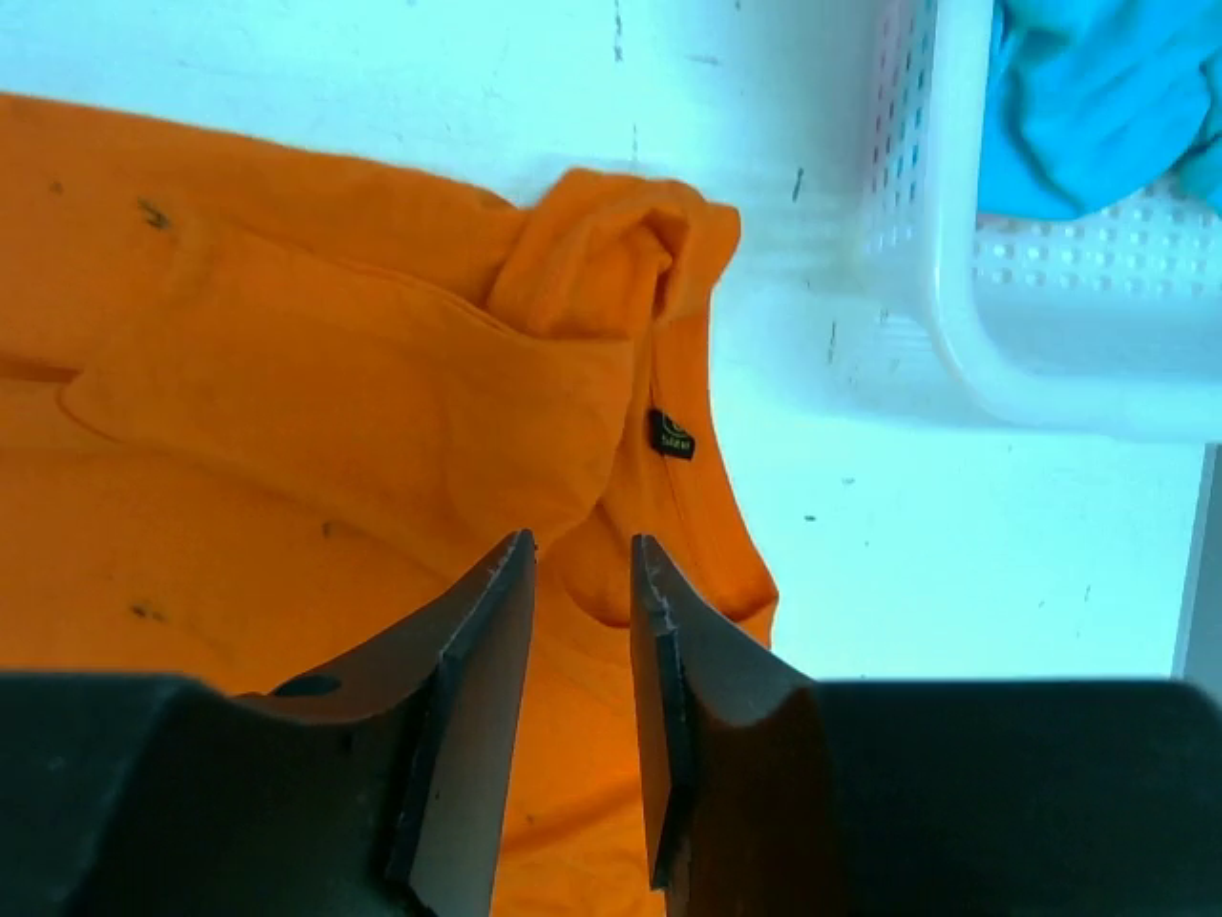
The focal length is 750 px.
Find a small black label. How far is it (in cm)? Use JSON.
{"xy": [673, 440], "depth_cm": 27.4}
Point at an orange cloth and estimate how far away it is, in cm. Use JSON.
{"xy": [298, 373], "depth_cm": 24.8}
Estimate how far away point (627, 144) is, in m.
0.260
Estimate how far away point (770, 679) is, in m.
0.080
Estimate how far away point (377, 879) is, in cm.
6.0
